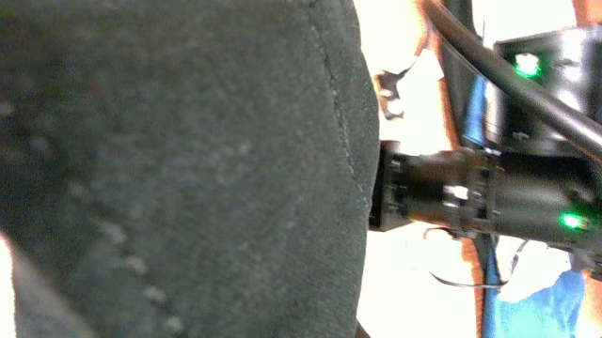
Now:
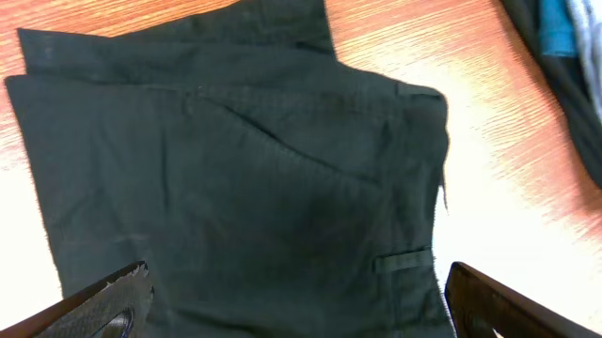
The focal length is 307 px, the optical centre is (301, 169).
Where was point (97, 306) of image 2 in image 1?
on the gripper
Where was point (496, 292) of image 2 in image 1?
on the gripper
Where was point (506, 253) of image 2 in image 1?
[397, 273]
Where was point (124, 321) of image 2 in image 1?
on the gripper
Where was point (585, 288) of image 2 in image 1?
[443, 314]
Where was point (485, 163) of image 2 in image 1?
hidden
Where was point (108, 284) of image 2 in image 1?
on the gripper
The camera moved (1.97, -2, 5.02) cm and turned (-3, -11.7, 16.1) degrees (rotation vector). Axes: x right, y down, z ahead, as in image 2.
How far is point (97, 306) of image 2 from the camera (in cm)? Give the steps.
Match in image 1: it moves with the camera, so can't triangulate
Depth ≈ 7.0 cm
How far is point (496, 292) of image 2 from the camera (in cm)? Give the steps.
Match in image 1: it moves with the camera, so can't triangulate
Depth ≈ 7.2 cm
